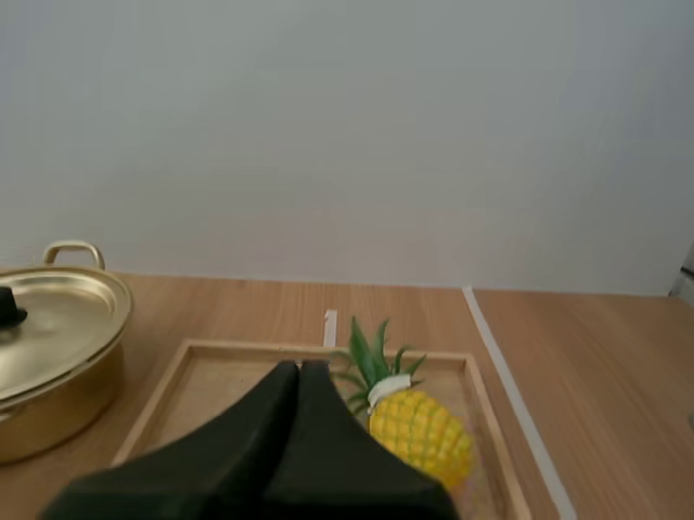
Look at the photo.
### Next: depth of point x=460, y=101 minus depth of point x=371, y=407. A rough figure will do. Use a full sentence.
The range offset of point x=460, y=101 beyond point x=371, y=407 is 13 cm.

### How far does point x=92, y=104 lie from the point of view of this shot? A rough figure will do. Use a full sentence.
Measured from the camera, point x=92, y=104 is 42 cm away.

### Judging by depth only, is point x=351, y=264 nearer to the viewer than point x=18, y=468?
nope

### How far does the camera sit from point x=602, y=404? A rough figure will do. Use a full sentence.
The distance from the camera to point x=602, y=404 is 36 cm.

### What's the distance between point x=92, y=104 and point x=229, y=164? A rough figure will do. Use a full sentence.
Point x=229, y=164 lies at a distance from point x=92, y=104 of about 14 cm.

